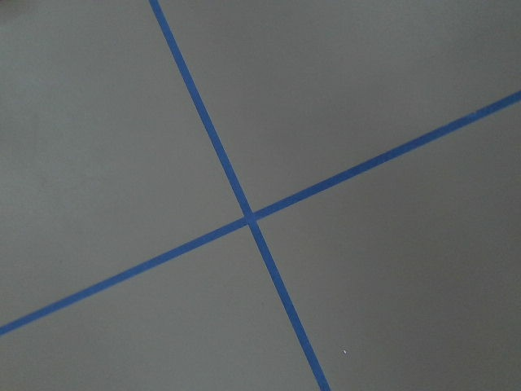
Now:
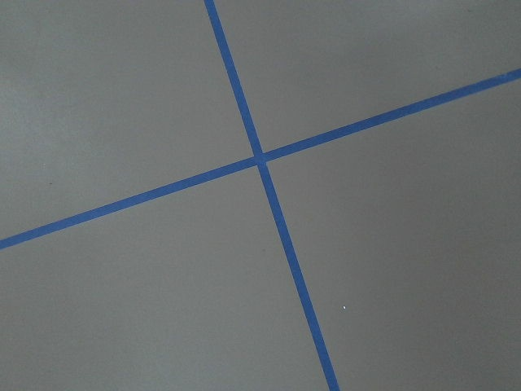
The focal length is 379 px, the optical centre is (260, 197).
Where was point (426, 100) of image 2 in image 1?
[401, 146]
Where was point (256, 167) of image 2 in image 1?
[247, 226]
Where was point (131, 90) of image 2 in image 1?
[123, 165]
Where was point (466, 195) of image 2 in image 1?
[451, 233]
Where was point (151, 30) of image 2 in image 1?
[135, 107]
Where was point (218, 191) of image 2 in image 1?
[214, 253]
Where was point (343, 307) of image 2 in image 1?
[344, 352]
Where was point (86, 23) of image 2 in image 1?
[74, 106]
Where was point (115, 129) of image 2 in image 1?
[111, 203]
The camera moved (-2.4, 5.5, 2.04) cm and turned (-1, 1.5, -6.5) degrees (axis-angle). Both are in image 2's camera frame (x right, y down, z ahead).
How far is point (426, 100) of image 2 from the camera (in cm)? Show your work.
In image 1: (401, 146)
Lens distortion: small
Corrected for the turn = (401, 146) rotated by (1, -1.5, 6.5) degrees = (395, 155)
Shift in y = 155 - 100 = 55 px
Pixels from centre = 155 - 197 = -42 px
Depth = (focal length * move down - pixels from centre * move ahead) / shift = (379 * 5.5 - (-42) * 2.04) / 55 = (2084.5 - (-85.68)) / 55 = 2170.18 / 55 = 39.5 cm
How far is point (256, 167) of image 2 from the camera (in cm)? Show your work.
In image 1: (247, 226)
Lens distortion: small
Corrected for the turn = (247, 226) rotated by (1, -1.5, 6.5) degrees = (234, 217)
Shift in y = 217 - 167 = 50 px
Pixels from centre = 217 - 197 = 20 px
Depth = (focal length * move down - pixels from centre * move ahead) / shift = (379 * 5.5 - 20 * 2.04) / 50 = (2084.5 - 40.8) / 50 = 2043.7 / 50 = 40.9 cm
